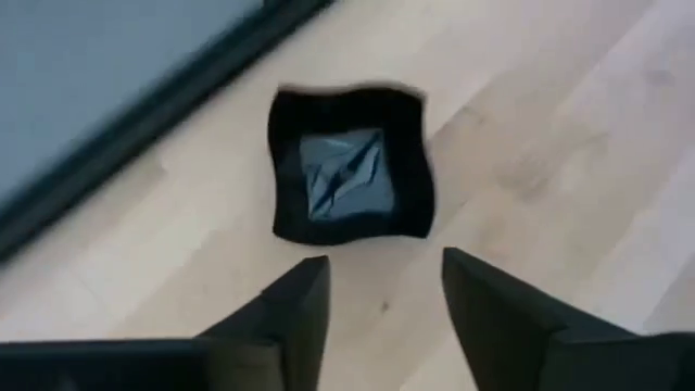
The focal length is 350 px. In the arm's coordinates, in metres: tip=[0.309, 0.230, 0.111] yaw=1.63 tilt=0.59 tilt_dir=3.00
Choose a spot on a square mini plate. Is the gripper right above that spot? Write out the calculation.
Square mini plate: at (350, 178)
Spot straight below the gripper: (343, 270)
Error right in the image ≈ 0.003 m
Error up in the image ≈ 0.057 m
Image right, in the arm's axes = (cos(yaw), sin(yaw)) = (cos(1.63), sin(1.63)) = (-0.059, 0.998)
Image up, in the arm's axes = (-sin(yaw), cos(yaw)) = (-0.998, -0.059)
Move = error right × image right + error up × image up = 0.003 × (-0.059, 0.998) + 0.057 × (-0.998, -0.059) = (-0.057, 0.000) m
Target = tip + move = (0.309, 0.230) + (-0.057, 0.000) = (0.252, 0.230) m
Distance to move = √((-0.057)² + 0.000²) = 0.057 m
Lined up (within 0.02 m)? 0.057 ≥ 0.02, so no
